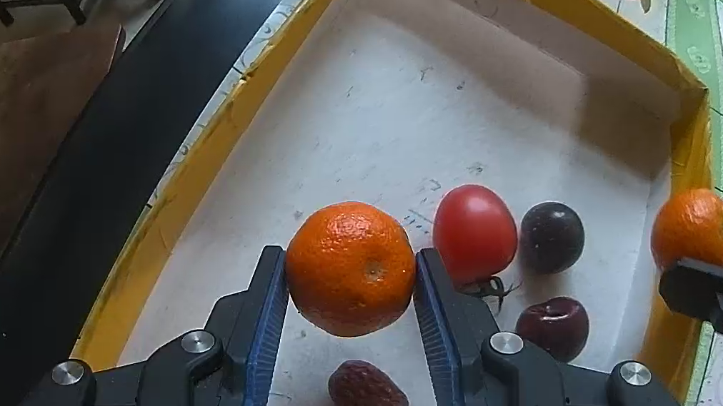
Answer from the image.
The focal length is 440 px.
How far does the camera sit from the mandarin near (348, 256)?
approximately 10.4 centimetres
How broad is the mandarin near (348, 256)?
approximately 3.3 centimetres
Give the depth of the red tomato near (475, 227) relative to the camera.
approximately 14.5 centimetres
